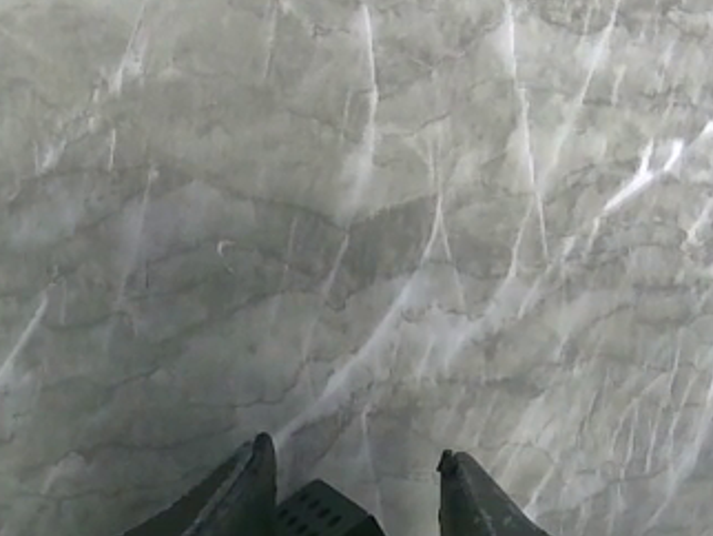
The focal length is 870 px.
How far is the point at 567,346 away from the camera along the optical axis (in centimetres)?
18.9

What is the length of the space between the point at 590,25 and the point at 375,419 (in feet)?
0.314

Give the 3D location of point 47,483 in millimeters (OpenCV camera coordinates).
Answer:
(-53, 37, 147)

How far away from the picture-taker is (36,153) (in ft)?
0.479

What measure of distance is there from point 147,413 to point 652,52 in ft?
0.439

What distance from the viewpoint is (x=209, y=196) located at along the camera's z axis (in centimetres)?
15.7

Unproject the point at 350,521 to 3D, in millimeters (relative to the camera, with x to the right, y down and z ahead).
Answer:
(-1, 46, 153)

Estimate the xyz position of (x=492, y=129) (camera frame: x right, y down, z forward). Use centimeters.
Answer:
(2.8, -2.8, 18.0)

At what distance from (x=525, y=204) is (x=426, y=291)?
0.030 meters

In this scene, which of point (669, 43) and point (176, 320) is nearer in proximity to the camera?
point (176, 320)

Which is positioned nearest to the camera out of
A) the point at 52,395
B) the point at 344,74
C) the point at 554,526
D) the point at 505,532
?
the point at 505,532

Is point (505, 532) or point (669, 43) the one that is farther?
point (669, 43)

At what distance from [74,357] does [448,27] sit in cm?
9.5

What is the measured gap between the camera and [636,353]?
0.647 ft

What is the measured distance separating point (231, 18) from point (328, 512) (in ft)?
0.295

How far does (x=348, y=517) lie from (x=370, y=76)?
83 millimetres

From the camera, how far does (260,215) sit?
161 mm

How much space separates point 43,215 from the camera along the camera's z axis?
14.6 cm

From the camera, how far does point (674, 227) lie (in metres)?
0.200

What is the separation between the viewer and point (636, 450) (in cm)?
19.8

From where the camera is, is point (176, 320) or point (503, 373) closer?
point (176, 320)

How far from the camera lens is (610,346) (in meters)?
0.194

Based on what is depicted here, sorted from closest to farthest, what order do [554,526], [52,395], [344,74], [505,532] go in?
[505,532]
[52,395]
[344,74]
[554,526]
